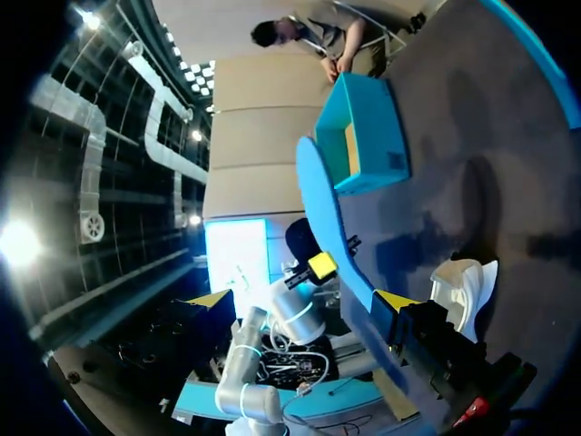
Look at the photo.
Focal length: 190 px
Question: Now determine: the point at (335, 239) or the point at (352, 313), which is farther from the camera?
Answer: The point at (352, 313), I'd say.

Question: What depth does the camera see the insole at (337, 245) at (cm)?
Answer: Its depth is about 17.8 centimetres.

Question: Taking depth into account, what's the distance between the point at (275, 207) and the insole at (337, 245) (cm)?
Answer: My estimate is 186.5 centimetres.

Question: Kindly provide the distance between the point at (352, 313) and the point at (425, 184). Report lengths in cm.
Answer: Best guess: 69.6 centimetres.

Question: Which one's further back, the point at (425, 184) or the point at (275, 207)?
Answer: It would be the point at (275, 207).

Question: Does the point at (252, 146) lie beyond 100 centimetres of the camera? Answer yes or no.
Answer: yes

